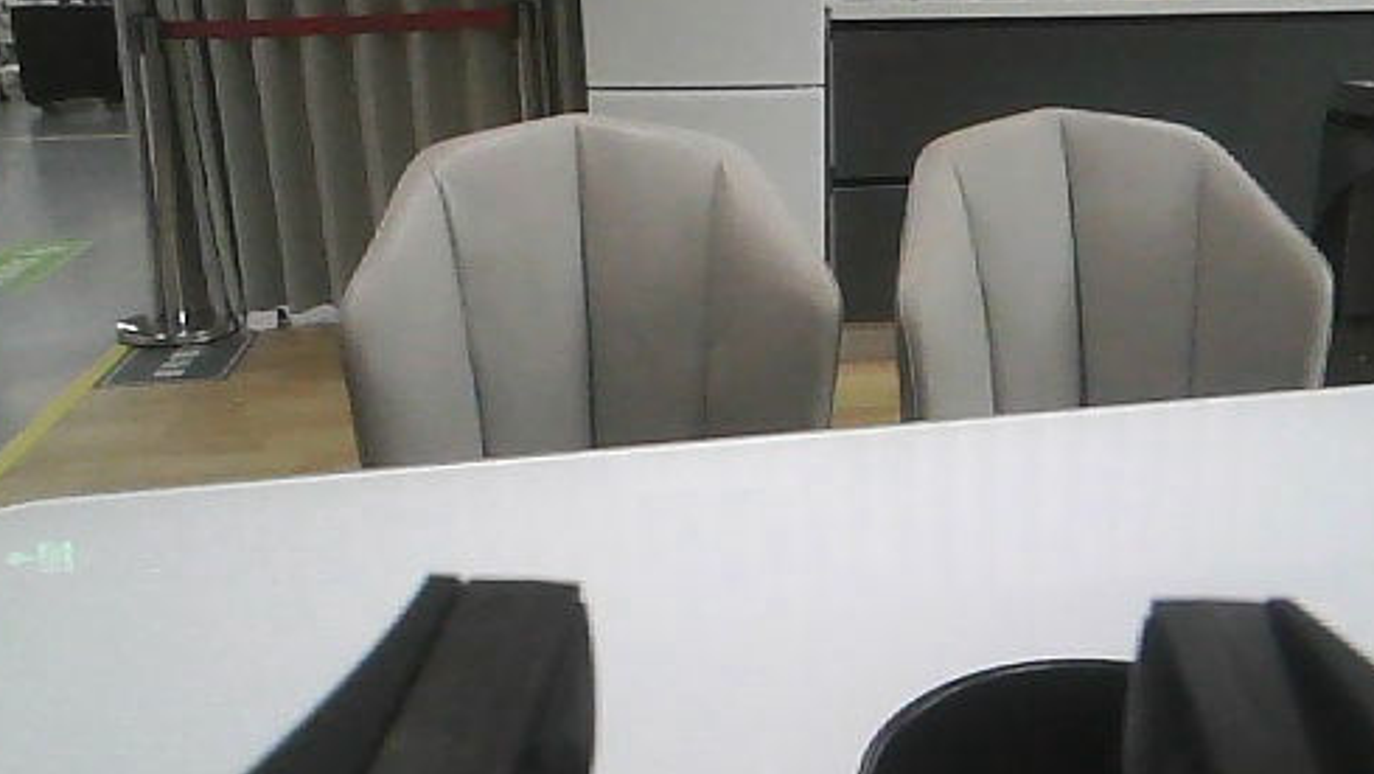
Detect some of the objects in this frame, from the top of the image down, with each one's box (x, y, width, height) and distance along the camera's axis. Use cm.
1. beige upholstered chair: [897, 109, 435, 309], 146.3 cm
2. beige upholstered chair: [342, 115, 499, 351], 139.5 cm

